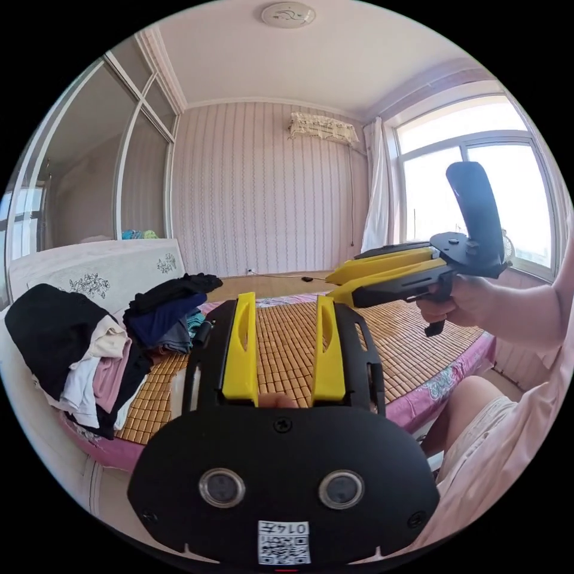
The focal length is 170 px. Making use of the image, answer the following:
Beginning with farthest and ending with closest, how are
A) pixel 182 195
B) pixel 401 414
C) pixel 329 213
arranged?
pixel 329 213
pixel 182 195
pixel 401 414

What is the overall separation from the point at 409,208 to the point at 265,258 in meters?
2.412

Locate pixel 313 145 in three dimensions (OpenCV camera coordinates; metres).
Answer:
(0.379, -2.344, 2.062)

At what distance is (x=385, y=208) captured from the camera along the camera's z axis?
7.295ft

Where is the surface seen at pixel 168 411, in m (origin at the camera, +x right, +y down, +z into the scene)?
(-0.391, 0.386, 0.379)

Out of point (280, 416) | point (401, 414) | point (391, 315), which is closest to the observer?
point (280, 416)

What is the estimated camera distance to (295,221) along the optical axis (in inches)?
94.75

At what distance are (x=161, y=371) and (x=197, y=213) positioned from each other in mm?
2234

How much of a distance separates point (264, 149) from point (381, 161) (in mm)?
1841

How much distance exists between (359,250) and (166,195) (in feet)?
10.565

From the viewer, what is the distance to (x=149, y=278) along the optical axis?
4.185 ft

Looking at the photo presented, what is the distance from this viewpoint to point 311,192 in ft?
7.583

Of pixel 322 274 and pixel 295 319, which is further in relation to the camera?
pixel 322 274

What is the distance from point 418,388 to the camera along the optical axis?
45.3 cm

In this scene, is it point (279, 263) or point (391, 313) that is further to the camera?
point (279, 263)

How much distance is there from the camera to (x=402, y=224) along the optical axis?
220.1cm

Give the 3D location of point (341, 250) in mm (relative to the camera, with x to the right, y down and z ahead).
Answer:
(881, -702, 2700)

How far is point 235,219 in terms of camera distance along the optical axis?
2.210 meters

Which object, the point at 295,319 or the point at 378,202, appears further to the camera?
the point at 378,202

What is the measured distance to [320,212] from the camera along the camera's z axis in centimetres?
243.6

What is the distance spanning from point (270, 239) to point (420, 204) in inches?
94.68

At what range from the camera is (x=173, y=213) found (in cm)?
194.8

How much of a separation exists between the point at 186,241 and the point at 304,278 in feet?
5.860
